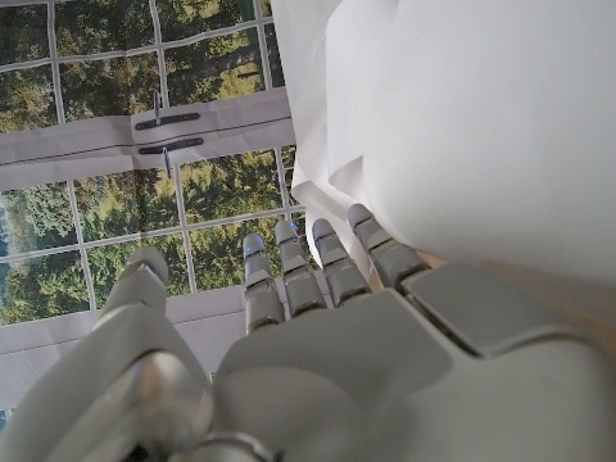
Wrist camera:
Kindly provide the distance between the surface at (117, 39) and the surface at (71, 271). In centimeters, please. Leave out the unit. 42.4
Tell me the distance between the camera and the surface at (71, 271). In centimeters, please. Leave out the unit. 48.6
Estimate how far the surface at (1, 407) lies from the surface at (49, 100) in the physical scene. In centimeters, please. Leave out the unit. 55.1
